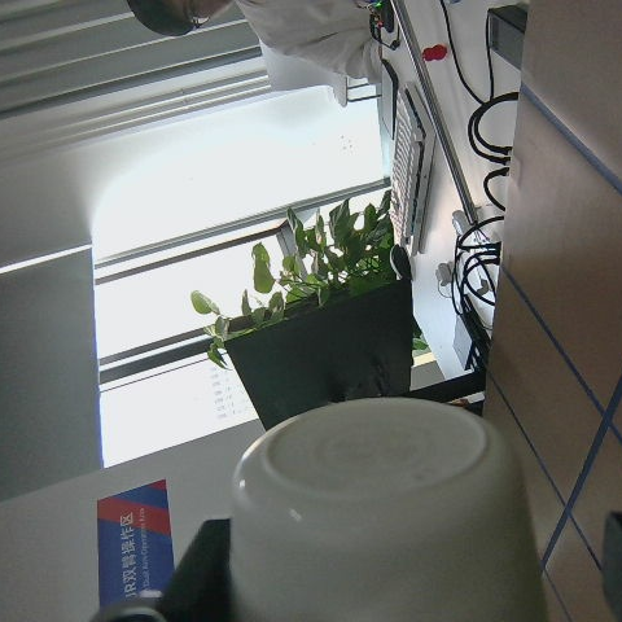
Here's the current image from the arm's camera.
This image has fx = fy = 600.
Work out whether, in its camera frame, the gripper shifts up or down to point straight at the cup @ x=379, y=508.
up

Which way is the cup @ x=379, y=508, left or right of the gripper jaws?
left

